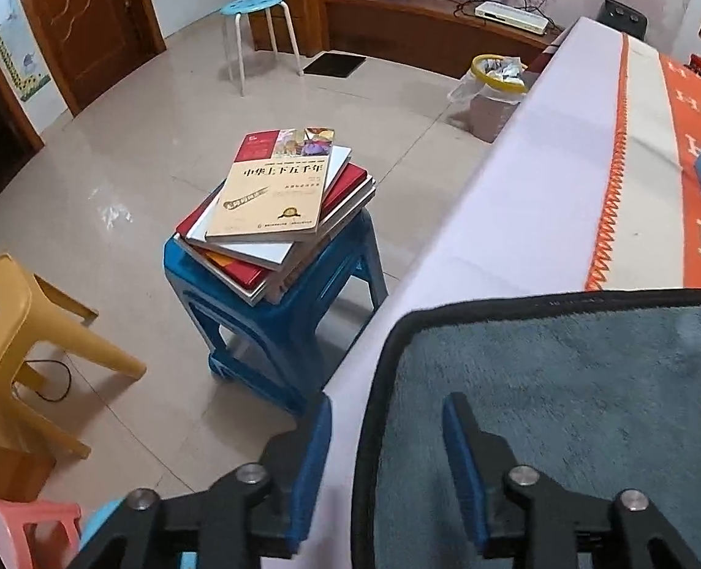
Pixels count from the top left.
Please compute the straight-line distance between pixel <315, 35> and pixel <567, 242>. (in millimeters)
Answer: about 2143 mm
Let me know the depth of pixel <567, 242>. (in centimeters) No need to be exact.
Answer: about 21 cm
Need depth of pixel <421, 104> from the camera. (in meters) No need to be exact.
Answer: about 1.57 m
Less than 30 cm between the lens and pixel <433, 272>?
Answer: yes
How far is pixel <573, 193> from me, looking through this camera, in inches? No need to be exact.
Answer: about 9 in
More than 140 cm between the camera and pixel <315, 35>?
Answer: yes
